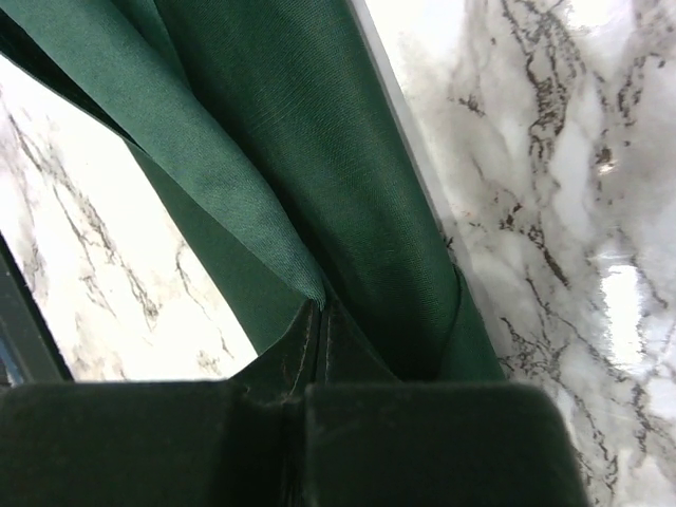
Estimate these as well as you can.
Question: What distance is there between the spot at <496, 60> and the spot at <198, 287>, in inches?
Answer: Straight line: 5.9 inches.

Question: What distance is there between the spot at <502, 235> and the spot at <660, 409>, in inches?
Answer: Straight line: 2.7 inches.

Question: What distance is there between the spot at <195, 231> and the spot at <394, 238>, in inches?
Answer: Straight line: 3.4 inches.

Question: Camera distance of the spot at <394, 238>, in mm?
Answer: Maybe 128 millimetres.

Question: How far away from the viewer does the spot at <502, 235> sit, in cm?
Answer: Somewhere near 12.2 centimetres.

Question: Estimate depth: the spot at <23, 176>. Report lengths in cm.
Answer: Estimated at 22.3 centimetres.

